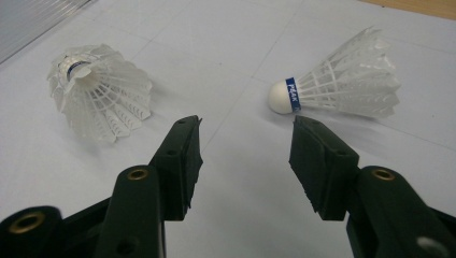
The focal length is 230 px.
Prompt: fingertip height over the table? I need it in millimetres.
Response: About 60mm.

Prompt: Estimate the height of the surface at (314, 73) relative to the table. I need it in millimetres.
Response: About 34mm.

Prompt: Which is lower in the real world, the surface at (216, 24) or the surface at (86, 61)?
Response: The surface at (216, 24).

